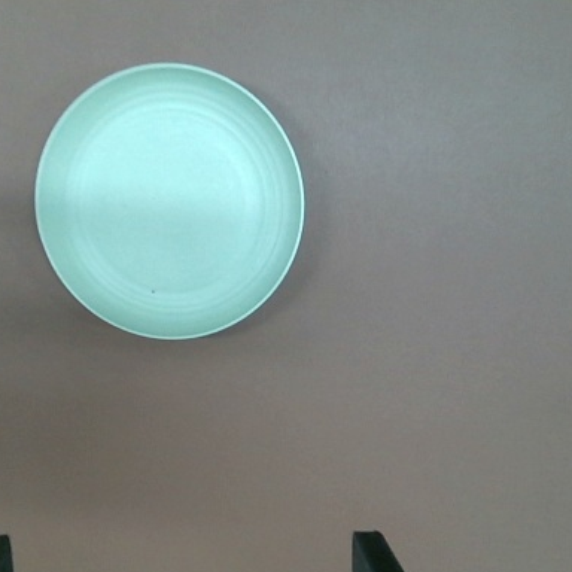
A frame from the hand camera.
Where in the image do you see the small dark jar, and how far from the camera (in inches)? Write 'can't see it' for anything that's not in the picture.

can't see it

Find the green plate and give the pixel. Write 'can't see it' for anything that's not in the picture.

(x=170, y=197)

